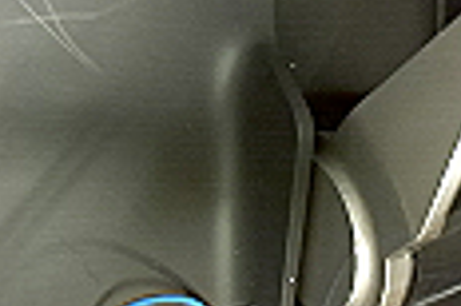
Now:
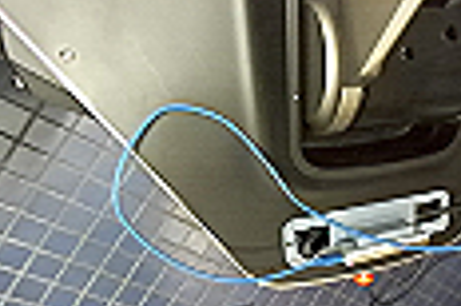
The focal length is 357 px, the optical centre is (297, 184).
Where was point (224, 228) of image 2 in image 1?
out of view
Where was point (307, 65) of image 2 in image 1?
[314, 243]
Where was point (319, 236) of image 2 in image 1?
out of view
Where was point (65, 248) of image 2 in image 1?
out of view
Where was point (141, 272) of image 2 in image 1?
out of view
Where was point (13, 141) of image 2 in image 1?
out of view
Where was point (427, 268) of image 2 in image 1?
out of view
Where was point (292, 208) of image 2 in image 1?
out of view
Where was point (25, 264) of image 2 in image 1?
out of view
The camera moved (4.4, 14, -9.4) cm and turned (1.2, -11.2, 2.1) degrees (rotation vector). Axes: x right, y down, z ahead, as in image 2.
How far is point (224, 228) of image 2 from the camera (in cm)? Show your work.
Same point in image 1: out of view, so can't triangulate
Estimated depth ~ 35.7 cm
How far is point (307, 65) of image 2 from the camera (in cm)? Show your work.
Same point in image 1: (314, 243)
Lens distortion: small
With the camera's turn undone = (314, 243) rotated by (-1.2, 11.2, -2.1) degrees = (388, 251)
Disparity in y = 251 - 65 = 186 px
Pixels from centre = 251 - 184 = 67 px
Depth = (focal length * move down - pixels from centre * move ahead) / disparity = (357 * 14 - 67 * (-9.4)) / 186 = (4998 - (-629.8)) / 186 = 5627.8 / 186 = 30.3 cm
